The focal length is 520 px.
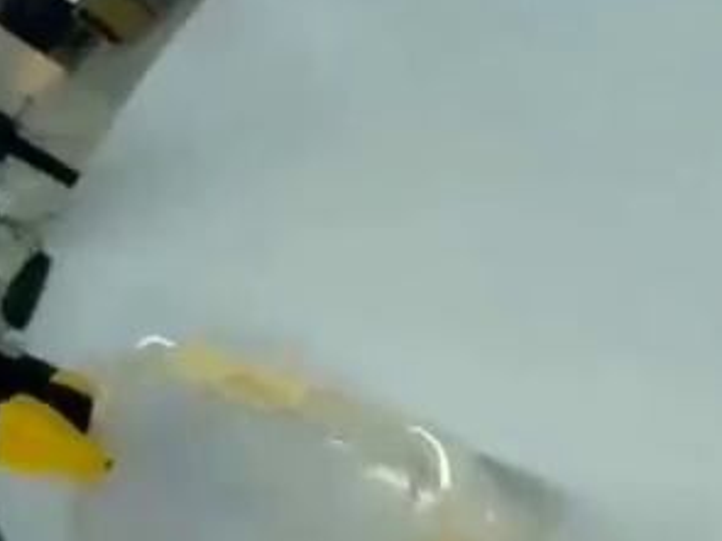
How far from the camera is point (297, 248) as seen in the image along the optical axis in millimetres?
297

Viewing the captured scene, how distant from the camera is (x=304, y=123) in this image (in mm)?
362

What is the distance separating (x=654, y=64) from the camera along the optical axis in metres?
0.229

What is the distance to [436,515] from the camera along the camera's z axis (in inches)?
7.11

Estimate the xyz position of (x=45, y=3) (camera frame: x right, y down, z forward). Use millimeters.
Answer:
(-3086, -2884, 4020)

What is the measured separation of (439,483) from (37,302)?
21.41 inches

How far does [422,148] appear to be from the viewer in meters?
0.283

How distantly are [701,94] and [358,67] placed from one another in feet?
0.768

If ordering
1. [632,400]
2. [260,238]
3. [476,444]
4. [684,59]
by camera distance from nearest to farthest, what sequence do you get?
[632,400], [476,444], [684,59], [260,238]

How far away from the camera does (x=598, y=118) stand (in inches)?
9.09

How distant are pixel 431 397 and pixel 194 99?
0.438m

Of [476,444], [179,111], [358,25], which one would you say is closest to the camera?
[476,444]

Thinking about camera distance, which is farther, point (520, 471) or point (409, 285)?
point (409, 285)

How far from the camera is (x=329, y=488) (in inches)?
8.25

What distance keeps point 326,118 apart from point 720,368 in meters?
0.284

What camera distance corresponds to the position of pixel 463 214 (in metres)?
0.245

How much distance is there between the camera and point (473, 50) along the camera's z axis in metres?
0.305

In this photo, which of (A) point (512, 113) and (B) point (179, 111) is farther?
(B) point (179, 111)

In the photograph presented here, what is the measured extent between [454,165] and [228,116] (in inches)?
10.06

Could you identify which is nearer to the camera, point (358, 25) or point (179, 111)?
point (358, 25)

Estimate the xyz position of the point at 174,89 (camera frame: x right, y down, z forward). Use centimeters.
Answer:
(-22.0, -22.7, 57.4)

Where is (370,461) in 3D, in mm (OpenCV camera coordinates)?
(4, 80, 207)

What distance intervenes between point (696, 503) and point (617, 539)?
0.101 ft
